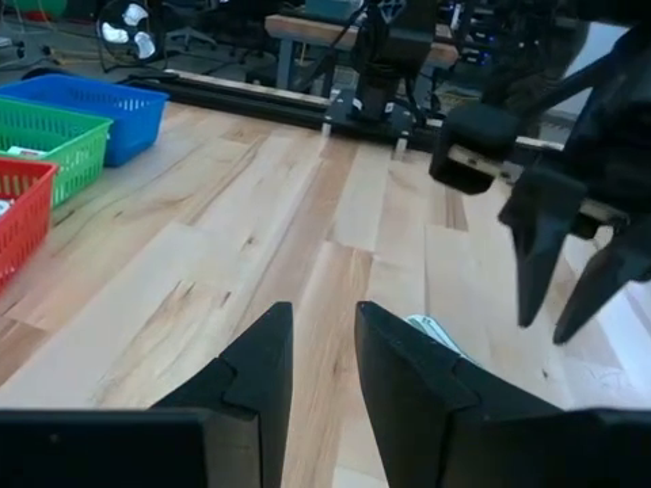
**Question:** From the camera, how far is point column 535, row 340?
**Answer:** 318 mm

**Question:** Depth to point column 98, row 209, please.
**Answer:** 365 mm

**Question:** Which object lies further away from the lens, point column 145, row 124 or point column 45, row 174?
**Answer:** point column 145, row 124

